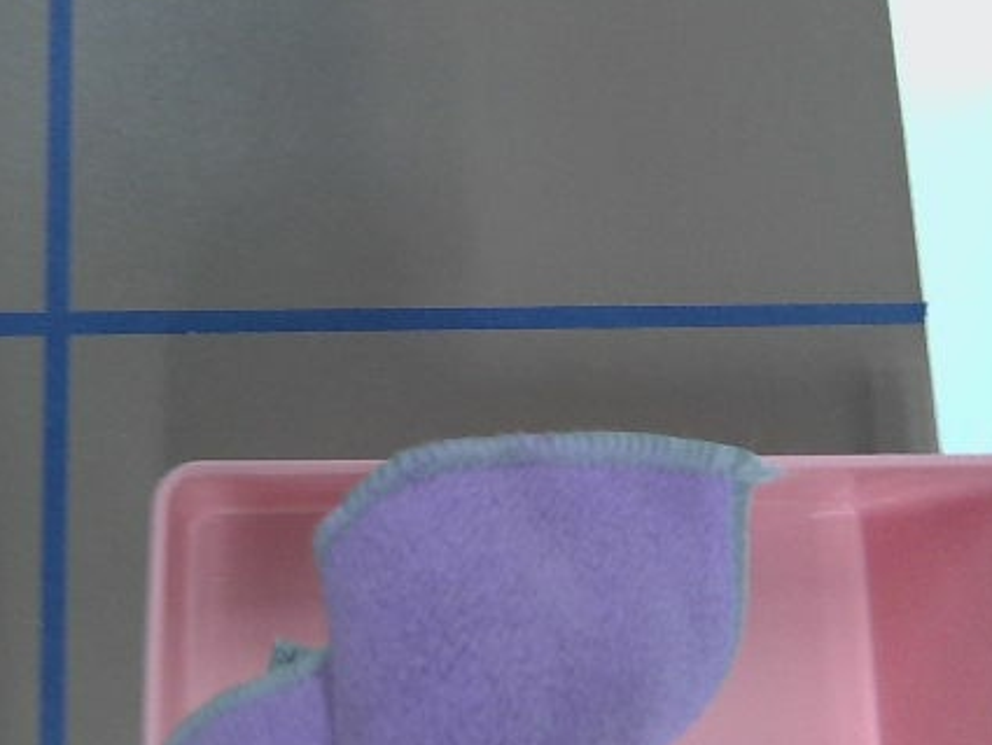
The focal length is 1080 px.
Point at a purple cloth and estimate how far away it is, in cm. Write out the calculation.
Location: (533, 592)
Edges: (332, 706), (703, 706)
Span in pixels = 703 - 332 = 371 px
Real span: about 6.5 cm
Distance from the camera = focal length * real span / span in pixels = 1080 * 6.5 / 371 = 18.9 cm
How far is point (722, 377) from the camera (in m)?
0.494
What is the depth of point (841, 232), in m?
0.512
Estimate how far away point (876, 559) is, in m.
0.481
